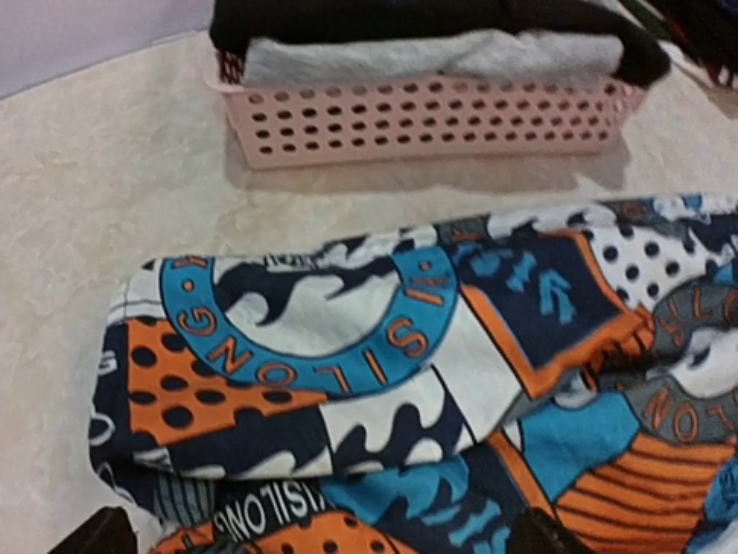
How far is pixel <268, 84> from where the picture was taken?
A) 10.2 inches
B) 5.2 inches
A

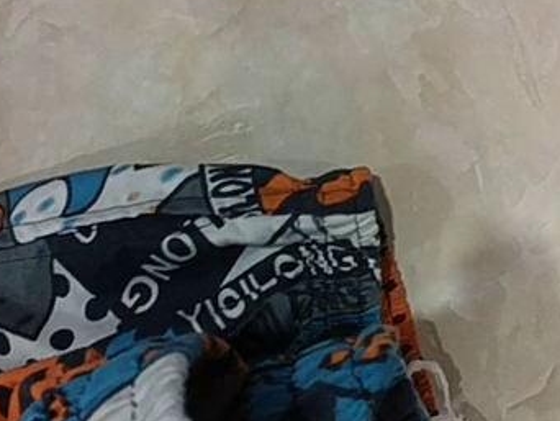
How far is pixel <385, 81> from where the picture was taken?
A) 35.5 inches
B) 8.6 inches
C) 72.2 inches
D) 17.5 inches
B

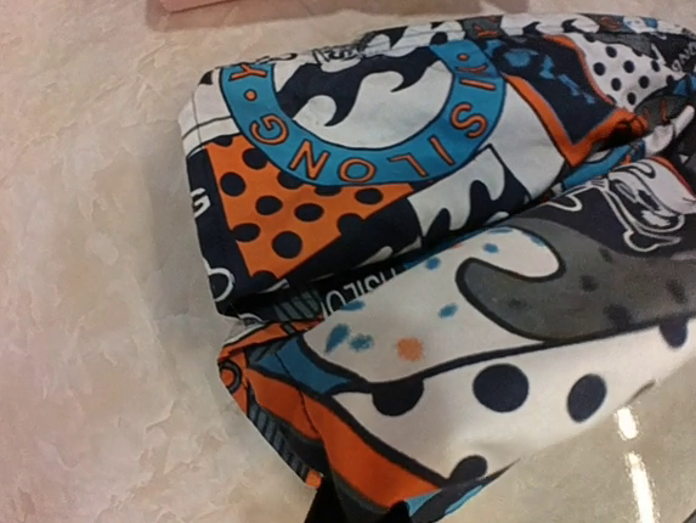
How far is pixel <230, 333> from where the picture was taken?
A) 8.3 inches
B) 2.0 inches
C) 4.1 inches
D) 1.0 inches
A

